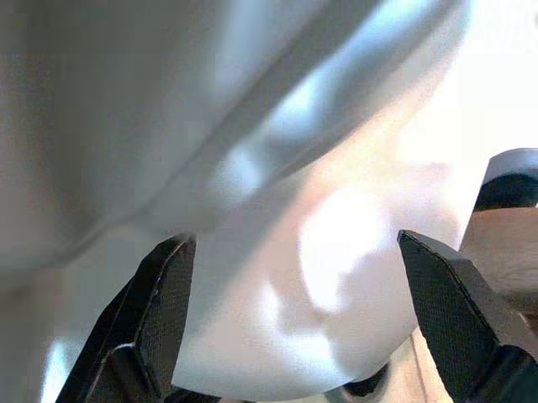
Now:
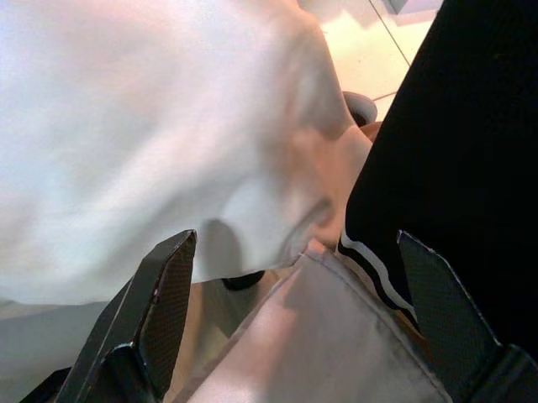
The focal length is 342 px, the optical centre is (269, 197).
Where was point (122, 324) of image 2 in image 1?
on the gripper
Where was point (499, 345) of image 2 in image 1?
on the gripper
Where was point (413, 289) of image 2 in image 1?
on the gripper
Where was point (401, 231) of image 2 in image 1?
on the gripper
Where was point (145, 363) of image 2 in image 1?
on the gripper
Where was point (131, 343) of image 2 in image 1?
on the gripper
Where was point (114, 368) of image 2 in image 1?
on the gripper
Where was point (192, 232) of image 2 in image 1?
on the gripper
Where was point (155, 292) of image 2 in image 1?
on the gripper
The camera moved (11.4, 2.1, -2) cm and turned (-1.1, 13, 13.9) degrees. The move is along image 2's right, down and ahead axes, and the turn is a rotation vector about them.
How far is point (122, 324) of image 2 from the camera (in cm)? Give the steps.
Match in image 1: it moves with the camera, so can't triangulate
Depth ≈ 7.0 cm
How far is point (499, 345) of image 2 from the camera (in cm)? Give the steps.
Match in image 1: it moves with the camera, so can't triangulate
Depth ≈ 6.8 cm
